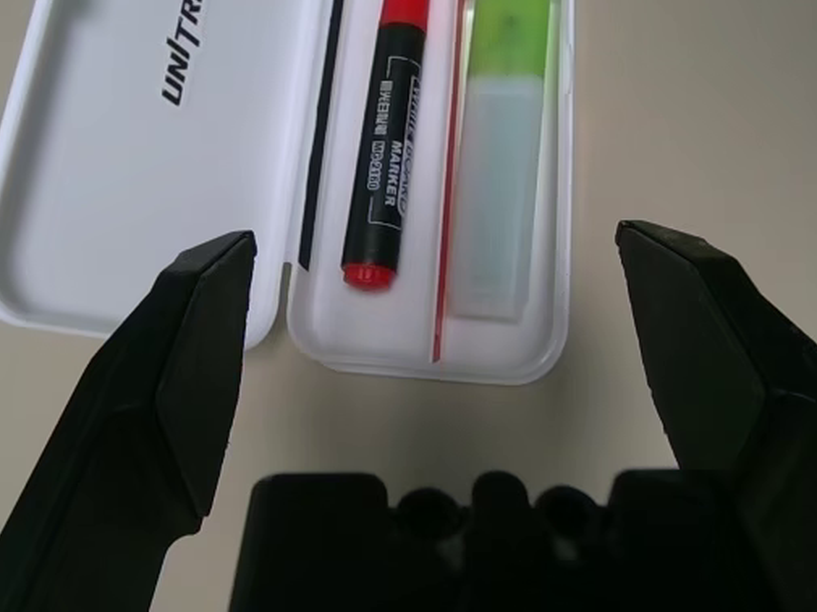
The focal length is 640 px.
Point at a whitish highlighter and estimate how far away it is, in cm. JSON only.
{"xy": [497, 159], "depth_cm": 20.8}
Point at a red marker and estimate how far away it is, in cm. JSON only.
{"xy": [385, 144], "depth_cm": 21.0}
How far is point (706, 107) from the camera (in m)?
0.200
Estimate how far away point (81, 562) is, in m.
0.068
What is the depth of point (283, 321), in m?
0.211
